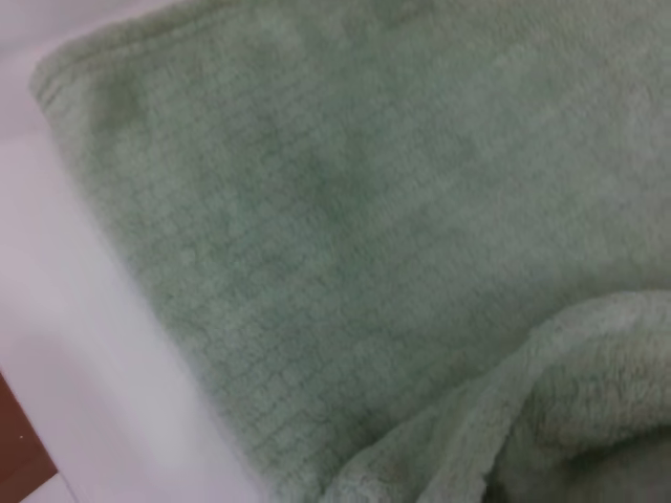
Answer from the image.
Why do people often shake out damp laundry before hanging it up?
Shaking it out helps loosen creases so that it dries with fewer wrinkles.

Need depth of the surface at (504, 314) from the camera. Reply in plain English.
It's roughly 277 mm from the lens.

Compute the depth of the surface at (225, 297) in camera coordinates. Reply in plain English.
The camera is 274 mm from the surface at (225, 297).

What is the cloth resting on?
A smooth white surface

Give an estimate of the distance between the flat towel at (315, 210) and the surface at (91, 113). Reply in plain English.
I'd say 113 mm.

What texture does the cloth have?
It looks soft and fuzzy, with a fine grid-like pattern across it.

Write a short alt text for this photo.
A close-up of a soft green cloth with a fold in it, lying on a white surface.

